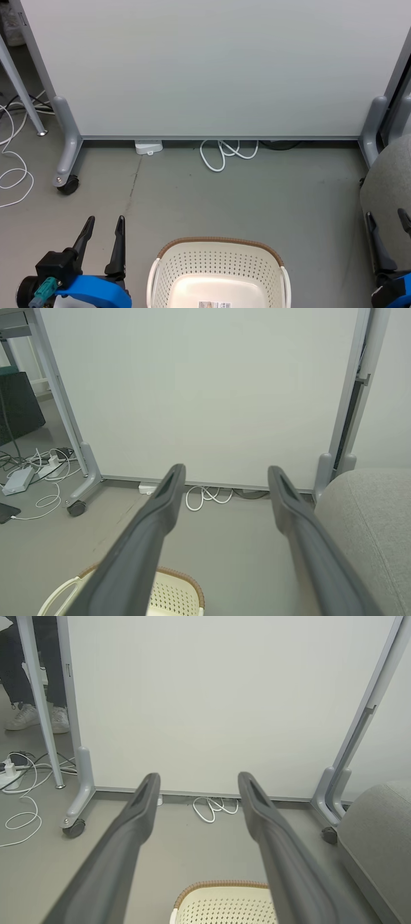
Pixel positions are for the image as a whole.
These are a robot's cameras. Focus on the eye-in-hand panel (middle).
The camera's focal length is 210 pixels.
Compare the depth of the point at column 92, row 404 and the grey seat at column 392, row 530. Which is farther?
1) the point at column 92, row 404
2) the grey seat at column 392, row 530
-> 1
need distance the point at column 348, row 533 to the grey seat at column 392, row 530
1) 0.128 meters
2) 0.064 meters
3) 0.032 meters
4) 0.258 meters
-> 2
How much distance separates the camera from the point at column 348, row 533?
1) 0.621 meters
2) 1.228 meters
3) 0.314 meters
4) 0.159 meters
-> 3
How far back from the lens is the point at column 395, row 552?
1) 0.238 meters
2) 0.495 meters
-> 1
please estimate depth for the point at column 227, row 506
1) 0.856 meters
2) 1.396 meters
-> 1
